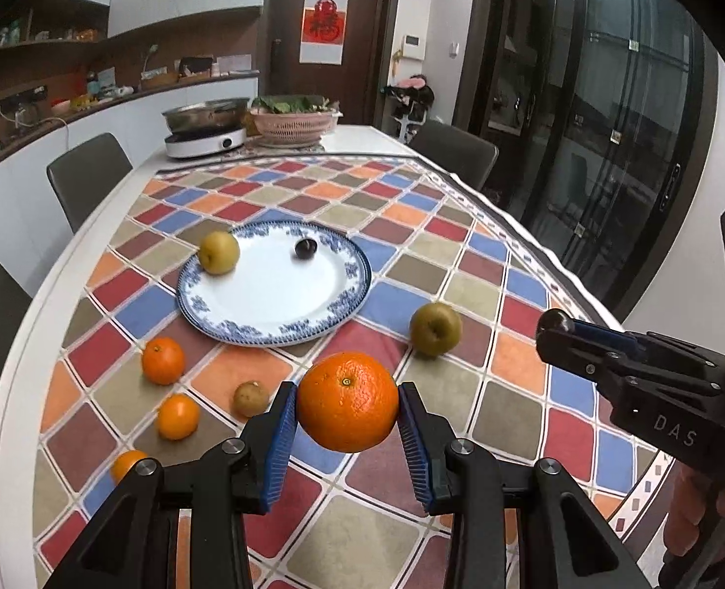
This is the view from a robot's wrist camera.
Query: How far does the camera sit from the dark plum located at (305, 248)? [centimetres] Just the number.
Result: 35.1
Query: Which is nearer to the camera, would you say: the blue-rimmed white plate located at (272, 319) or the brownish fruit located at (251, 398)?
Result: brownish fruit
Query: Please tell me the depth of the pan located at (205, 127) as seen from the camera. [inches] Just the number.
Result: 25.2
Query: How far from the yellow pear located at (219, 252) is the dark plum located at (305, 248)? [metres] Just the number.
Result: 0.101
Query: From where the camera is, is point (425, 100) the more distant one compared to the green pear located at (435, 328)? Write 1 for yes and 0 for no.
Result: 1
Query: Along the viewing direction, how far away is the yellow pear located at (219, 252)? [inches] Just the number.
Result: 11.8
